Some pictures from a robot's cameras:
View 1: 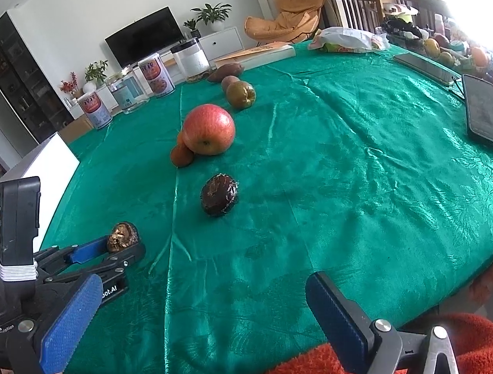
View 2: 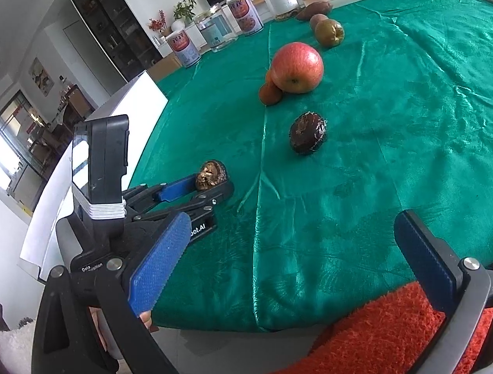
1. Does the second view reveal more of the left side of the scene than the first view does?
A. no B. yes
B.
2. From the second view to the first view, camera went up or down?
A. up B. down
A.
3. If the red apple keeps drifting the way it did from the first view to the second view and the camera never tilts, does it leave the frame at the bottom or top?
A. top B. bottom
A.
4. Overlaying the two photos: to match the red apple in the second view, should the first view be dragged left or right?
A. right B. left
A.
